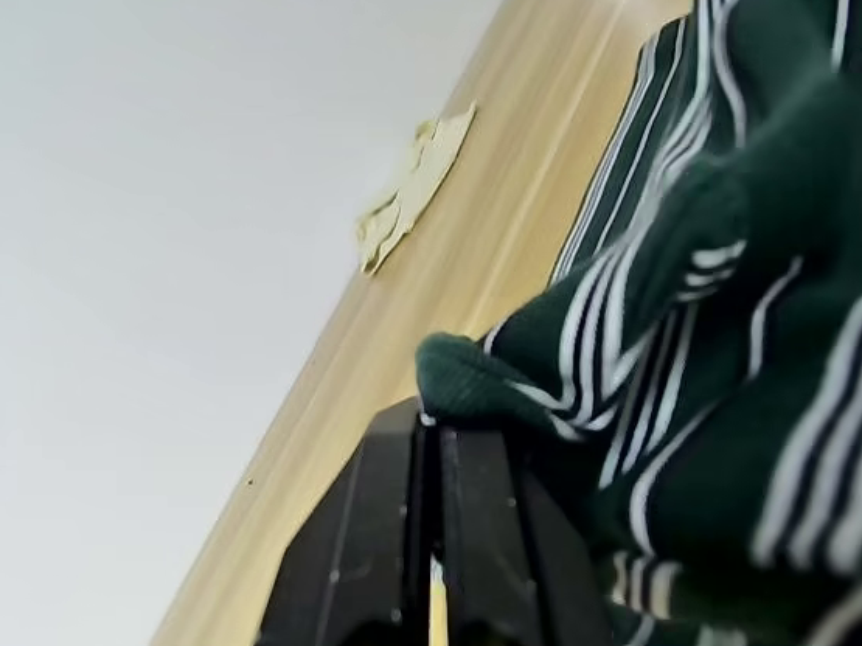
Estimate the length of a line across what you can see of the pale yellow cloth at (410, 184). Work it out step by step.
Actual span ≈ 20.5 cm
Endpoints: (360, 263), (454, 116)
Apparent span = sqrt((454 - 360)^2 + (263 - 116)^2) = 174 px
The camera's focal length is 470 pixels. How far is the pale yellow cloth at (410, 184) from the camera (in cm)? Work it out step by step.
Distance = focal length * actual span / apparent span = 470 * 20.5 / 174 = 55.4 cm
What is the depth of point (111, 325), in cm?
48.7
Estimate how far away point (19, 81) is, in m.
0.45
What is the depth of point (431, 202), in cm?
48.6
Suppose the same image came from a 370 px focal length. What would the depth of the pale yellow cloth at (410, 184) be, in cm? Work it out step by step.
Distance = focal length * actual span / apparent span = 370 * 20.5 / 174 = 43.6 cm
